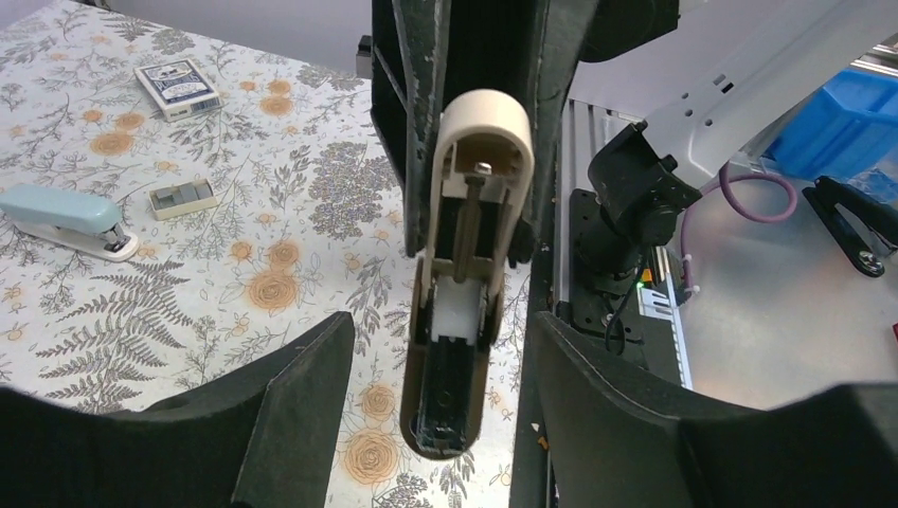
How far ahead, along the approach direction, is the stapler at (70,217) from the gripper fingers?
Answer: Still 7.0 in.
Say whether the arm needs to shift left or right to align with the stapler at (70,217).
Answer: Left, I think.
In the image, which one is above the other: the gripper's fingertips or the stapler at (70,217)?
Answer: In the image, the stapler at (70,217) is above the gripper's fingertips.
